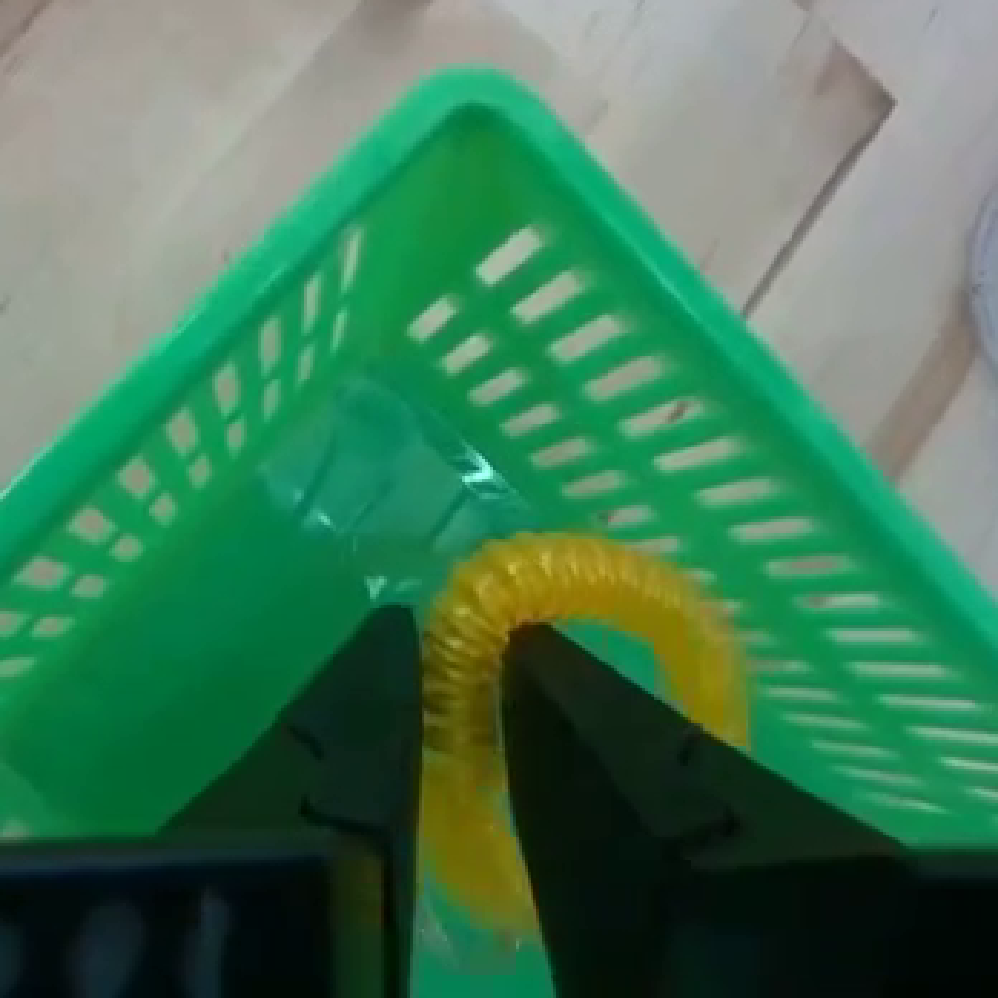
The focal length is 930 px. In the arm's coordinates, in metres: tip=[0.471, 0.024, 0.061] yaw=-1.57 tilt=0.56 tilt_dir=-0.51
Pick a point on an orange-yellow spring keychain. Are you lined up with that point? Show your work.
Orange-yellow spring keychain: pixel (554, 577)
Where the gripper would land: (472, 652)
Gap right in the image ≈ 0.008 m
Gap up in the image ≈ 0.009 m
Image right, in the arm's axes = (cos(yaw), sin(yaw)) = (cos(-1.57), sin(-1.57)) = (0.001, -1.000)
Image up, in the arm's axes = (-sin(yaw), cos(yaw)) = (1.000, 0.001)
Move = gap right · image right + gap up · image up = 0.008 · (0.001, -1.000) + 0.009 · (1.000, 0.001) = (0.009, -0.008) m
Target = tip + move = (0.471, 0.024) + (0.009, -0.008) = (0.480, 0.016) m
Length of the move = √(0.009² + (-0.008)²) = 0.012 m
Lined up (within 0.02 m)? 0.012 < 0.02, so yes
